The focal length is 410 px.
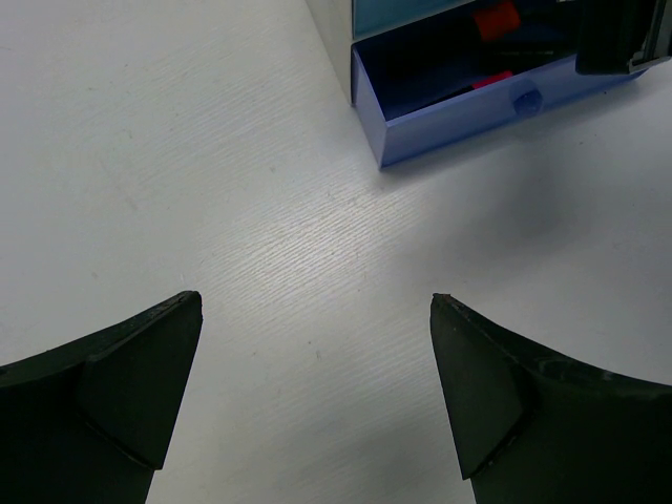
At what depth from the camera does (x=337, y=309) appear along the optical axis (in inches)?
12.37

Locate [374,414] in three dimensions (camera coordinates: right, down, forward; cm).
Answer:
(3.4, 11.6, 30.1)

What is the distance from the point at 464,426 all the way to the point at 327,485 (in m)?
0.221

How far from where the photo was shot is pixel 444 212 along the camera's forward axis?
32.1cm

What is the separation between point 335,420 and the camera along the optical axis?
0.989 ft

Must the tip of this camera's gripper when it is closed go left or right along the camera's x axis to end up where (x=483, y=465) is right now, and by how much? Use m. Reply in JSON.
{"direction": "right", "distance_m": 0.042}

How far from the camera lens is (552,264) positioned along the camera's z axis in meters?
0.311

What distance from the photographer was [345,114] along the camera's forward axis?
1.112 feet

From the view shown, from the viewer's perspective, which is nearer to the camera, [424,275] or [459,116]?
[459,116]

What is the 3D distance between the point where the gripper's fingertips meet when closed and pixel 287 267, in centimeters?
17.4

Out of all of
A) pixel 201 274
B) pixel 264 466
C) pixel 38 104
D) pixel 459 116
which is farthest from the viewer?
pixel 38 104

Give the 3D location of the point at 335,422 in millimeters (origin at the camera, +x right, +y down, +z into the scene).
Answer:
(5, 122, 301)

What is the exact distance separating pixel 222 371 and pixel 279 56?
0.264 metres

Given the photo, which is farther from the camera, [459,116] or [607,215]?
[607,215]

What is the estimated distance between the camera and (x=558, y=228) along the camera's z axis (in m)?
0.315

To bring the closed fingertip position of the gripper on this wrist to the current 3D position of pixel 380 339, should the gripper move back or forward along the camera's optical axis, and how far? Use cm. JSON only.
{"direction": "forward", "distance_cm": 15.9}

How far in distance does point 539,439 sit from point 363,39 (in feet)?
0.834

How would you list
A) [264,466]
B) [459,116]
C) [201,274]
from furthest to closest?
[201,274]
[264,466]
[459,116]

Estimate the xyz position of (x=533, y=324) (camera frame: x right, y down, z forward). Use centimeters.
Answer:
(15.3, 5.1, 30.4)

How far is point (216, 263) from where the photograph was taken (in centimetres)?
32.5

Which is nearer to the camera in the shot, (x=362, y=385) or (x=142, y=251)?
(x=362, y=385)

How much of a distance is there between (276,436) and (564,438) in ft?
0.887

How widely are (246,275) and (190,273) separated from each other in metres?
0.045

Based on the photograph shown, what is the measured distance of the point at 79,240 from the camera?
1.096ft

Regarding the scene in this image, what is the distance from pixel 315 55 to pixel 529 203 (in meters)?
0.214

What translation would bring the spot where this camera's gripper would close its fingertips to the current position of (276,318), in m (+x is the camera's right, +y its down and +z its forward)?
(-0.034, 0.031, 0.166)

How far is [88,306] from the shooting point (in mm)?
325
